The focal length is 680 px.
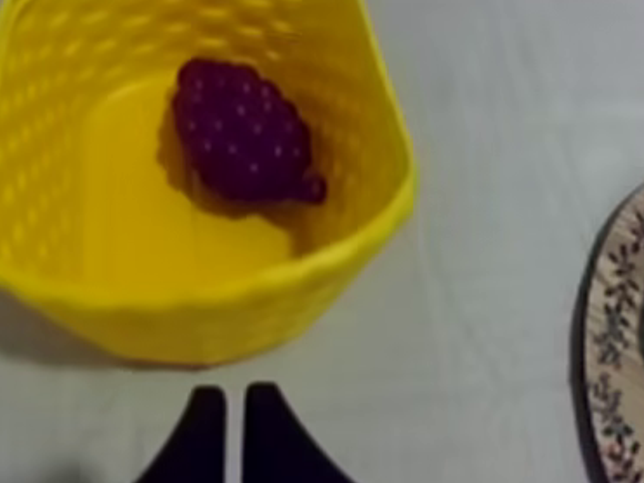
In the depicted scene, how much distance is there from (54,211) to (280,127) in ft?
0.438

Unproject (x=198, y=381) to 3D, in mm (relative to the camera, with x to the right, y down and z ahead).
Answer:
(-63, 73, 341)

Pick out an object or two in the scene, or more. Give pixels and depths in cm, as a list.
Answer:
- round wooden board (634,443): 32.8 cm
- yellow basket (191,311): 24.8 cm

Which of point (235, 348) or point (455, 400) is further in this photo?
point (455, 400)

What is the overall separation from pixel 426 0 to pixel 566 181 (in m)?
0.183

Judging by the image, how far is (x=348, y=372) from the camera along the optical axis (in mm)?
351

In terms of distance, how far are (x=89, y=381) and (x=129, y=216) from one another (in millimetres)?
101

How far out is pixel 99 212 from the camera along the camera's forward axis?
0.382 metres

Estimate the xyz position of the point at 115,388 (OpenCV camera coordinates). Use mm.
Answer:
(-107, 78, 336)

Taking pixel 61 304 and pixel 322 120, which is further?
pixel 322 120

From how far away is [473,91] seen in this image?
45.5cm

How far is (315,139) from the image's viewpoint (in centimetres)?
39.3

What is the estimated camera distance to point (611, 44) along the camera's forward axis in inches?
19.41

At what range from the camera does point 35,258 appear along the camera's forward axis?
316mm

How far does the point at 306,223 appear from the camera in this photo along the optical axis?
0.389 m

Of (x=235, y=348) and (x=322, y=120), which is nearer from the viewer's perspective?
(x=235, y=348)

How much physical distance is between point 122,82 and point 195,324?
0.740 feet

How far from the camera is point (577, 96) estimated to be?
462 mm
